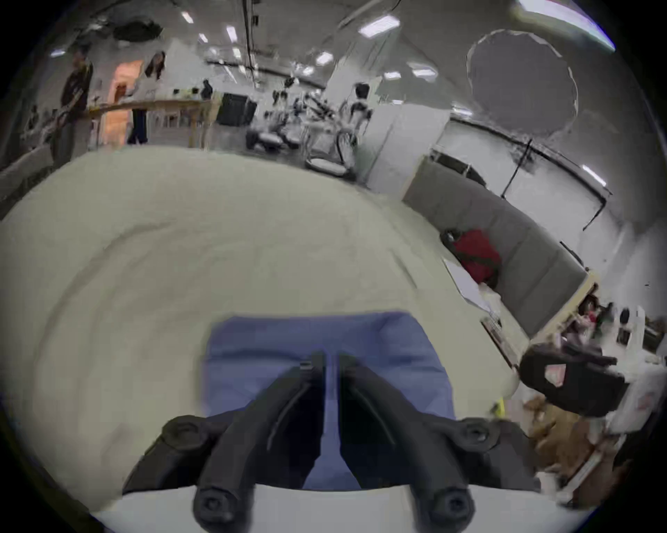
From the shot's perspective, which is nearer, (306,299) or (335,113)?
(306,299)

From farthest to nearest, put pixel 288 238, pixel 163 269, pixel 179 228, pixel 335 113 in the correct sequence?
pixel 335 113 → pixel 288 238 → pixel 179 228 → pixel 163 269

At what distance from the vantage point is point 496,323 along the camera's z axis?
0.45 m

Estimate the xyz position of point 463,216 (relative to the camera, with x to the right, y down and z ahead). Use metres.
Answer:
(0.649, -0.257, 0.832)

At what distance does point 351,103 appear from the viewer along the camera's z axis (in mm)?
1857

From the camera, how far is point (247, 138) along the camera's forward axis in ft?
9.13

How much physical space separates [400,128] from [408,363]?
11.364ft

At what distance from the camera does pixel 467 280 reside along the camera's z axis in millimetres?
592

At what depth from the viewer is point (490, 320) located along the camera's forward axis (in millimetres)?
446

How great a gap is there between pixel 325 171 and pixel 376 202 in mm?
1615

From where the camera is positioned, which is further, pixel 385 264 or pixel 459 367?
pixel 385 264

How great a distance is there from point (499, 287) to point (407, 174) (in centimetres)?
241.0

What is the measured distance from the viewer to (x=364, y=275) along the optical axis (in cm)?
37.4

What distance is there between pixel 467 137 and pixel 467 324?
7941mm

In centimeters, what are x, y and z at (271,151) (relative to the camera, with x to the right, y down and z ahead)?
(-112.9, -210.5, 306.9)

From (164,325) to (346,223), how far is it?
0.48m

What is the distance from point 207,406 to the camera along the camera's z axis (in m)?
0.12

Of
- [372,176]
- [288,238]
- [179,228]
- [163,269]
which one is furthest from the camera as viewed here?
[372,176]

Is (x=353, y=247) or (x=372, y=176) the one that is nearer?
(x=353, y=247)

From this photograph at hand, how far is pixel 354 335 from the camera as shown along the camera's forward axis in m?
0.24

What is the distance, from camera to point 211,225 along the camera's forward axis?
0.31 meters

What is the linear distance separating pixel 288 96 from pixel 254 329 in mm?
3881

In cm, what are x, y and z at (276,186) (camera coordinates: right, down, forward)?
(-18.4, -25.8, 58.3)
